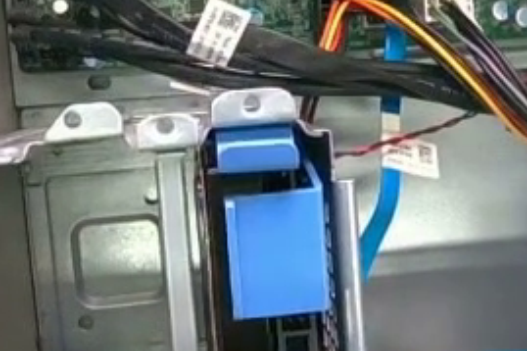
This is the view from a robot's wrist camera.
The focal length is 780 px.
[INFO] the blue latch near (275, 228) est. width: 2.1 centimetres.
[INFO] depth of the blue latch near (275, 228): 16.2 centimetres.
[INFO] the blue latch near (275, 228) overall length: 3.9 centimetres.
